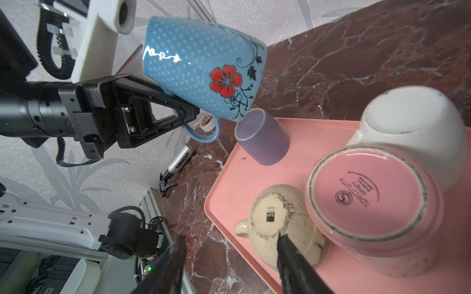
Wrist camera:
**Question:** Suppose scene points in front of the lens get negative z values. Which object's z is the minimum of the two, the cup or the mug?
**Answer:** The cup.

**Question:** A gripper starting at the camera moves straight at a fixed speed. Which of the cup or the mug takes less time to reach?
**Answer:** The mug.

